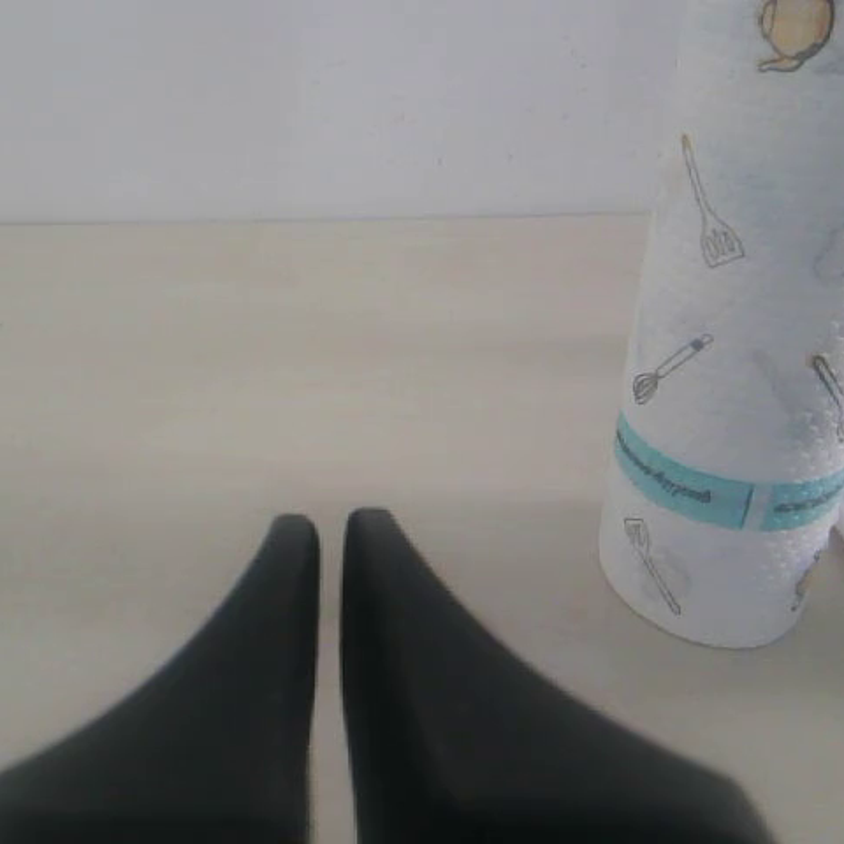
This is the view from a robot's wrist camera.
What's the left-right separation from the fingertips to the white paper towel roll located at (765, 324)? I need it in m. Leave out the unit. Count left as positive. -0.129
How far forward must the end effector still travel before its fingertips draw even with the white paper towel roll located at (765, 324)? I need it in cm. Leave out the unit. 15.1
